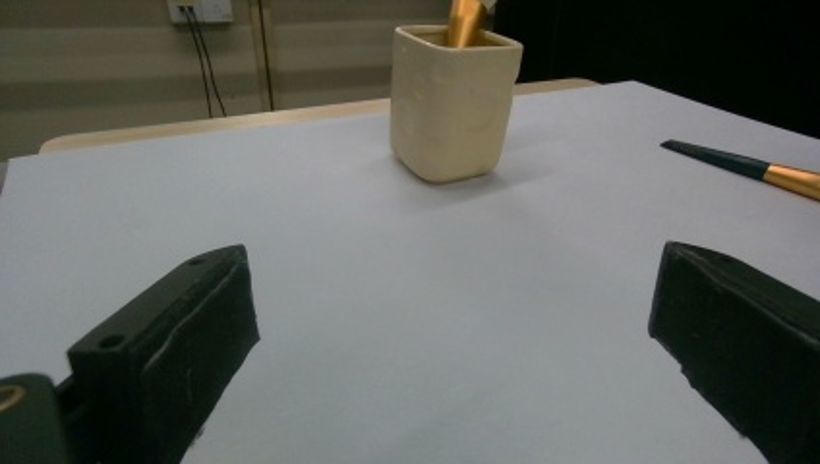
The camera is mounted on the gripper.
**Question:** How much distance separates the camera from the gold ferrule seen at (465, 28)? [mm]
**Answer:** I'd say 338 millimetres.

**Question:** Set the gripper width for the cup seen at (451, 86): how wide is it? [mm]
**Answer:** I'd put it at 95 millimetres.

